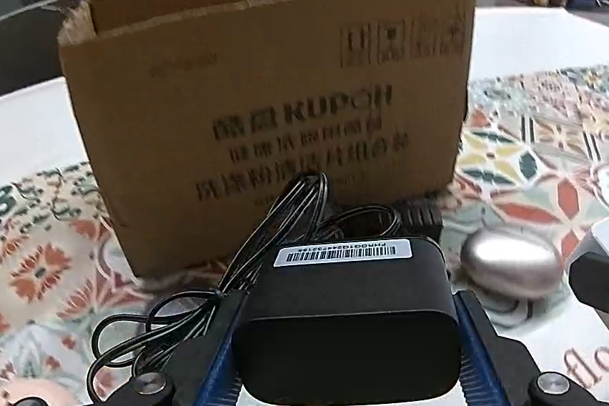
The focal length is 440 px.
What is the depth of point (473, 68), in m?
0.524
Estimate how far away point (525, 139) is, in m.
0.384
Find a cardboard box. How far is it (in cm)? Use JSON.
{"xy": [210, 88], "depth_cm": 19.7}
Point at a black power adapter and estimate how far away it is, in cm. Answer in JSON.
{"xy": [341, 323], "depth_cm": 8.6}
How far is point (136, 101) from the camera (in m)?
0.181
